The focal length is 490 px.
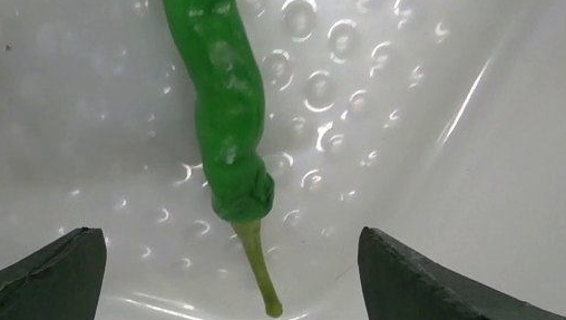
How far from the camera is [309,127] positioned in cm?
19.0

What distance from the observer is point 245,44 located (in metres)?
0.15

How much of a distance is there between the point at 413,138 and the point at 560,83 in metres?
0.06

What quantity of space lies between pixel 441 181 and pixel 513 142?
34 millimetres

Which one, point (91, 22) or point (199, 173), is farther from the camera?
point (199, 173)

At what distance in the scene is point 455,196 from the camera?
0.723 ft

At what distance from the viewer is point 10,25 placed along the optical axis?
0.15m

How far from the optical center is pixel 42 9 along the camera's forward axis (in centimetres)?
15.1

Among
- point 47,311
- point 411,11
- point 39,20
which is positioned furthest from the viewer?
point 411,11

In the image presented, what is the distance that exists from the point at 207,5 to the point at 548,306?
0.23 m

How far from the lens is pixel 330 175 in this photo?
0.20 m

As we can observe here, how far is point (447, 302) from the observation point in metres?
0.09

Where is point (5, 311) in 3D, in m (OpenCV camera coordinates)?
(-0.050, 0.027, 0.081)

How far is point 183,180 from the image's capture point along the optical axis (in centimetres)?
18.7

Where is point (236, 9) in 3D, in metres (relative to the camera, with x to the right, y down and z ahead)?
(-0.015, -0.046, 0.151)

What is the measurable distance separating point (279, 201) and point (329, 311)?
0.222 ft

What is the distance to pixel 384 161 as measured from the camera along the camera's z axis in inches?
8.02

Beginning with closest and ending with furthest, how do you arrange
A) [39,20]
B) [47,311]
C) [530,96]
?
[47,311] → [39,20] → [530,96]

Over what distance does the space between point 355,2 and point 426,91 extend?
0.05m

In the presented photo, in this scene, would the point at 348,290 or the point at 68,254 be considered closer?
the point at 68,254

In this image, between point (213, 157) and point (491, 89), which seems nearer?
point (213, 157)

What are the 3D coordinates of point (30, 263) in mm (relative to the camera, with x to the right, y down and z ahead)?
(-56, 23, 103)

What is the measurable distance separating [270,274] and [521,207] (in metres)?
0.12
